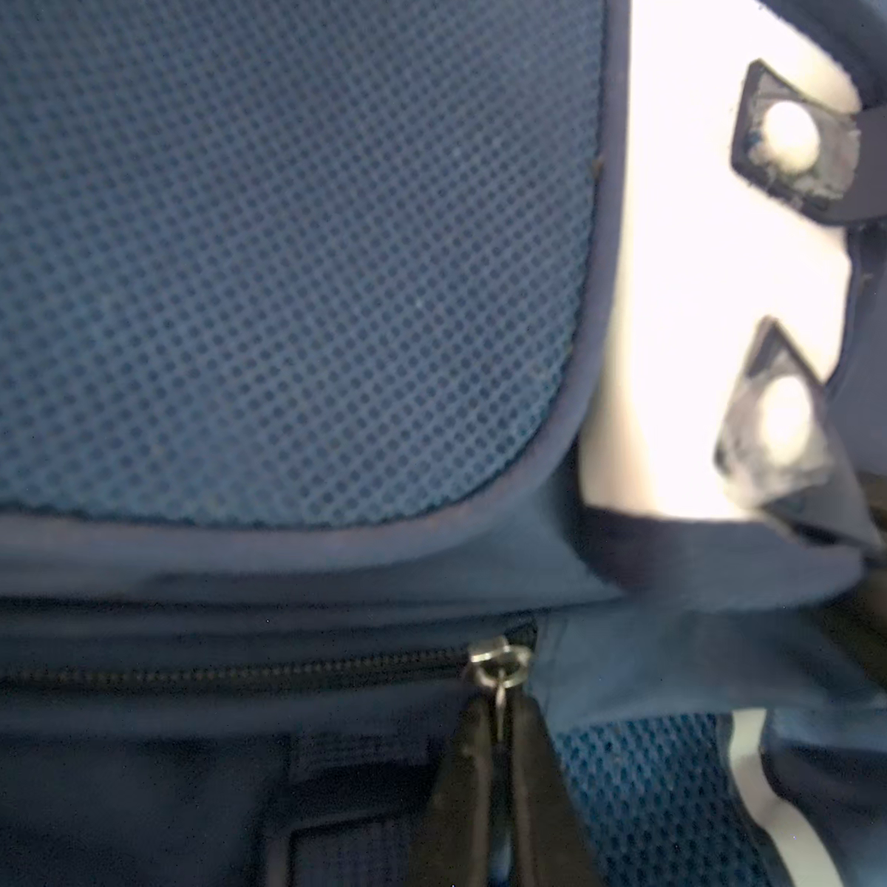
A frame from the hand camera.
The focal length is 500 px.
<question>What's the left/right, up/down, in/out move that gets the jaws onto the bag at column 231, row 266?</question>
<answer>Looks like 2.8 centimetres left, 7.9 centimetres up and 0.4 centimetres back.</answer>
